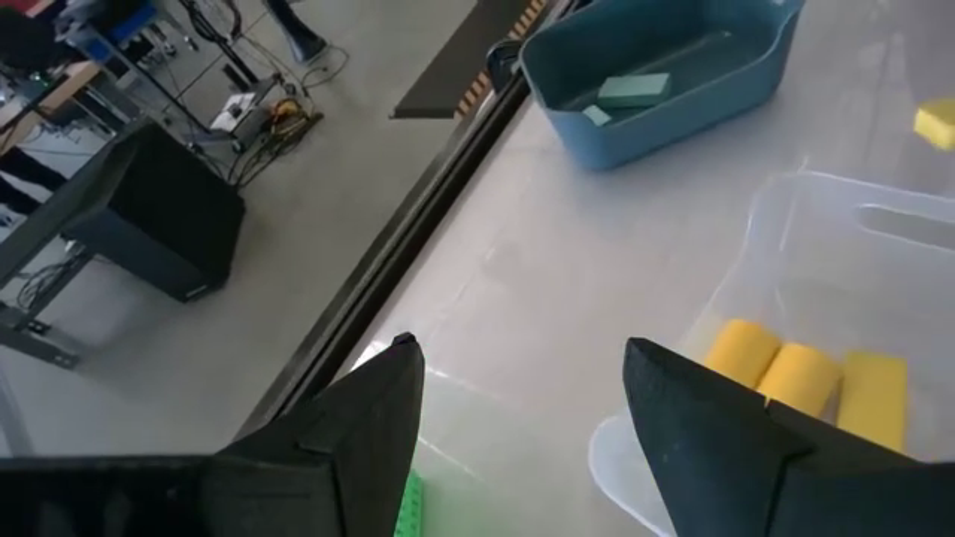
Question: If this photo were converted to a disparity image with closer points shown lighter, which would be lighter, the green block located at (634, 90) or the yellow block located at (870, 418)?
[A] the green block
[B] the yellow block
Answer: B

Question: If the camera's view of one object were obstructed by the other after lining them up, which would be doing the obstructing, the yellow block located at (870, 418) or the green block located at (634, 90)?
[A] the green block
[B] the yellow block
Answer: B

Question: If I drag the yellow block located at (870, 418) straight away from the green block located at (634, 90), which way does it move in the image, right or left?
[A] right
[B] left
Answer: A

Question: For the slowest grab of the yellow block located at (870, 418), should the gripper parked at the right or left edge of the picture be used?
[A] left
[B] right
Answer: A

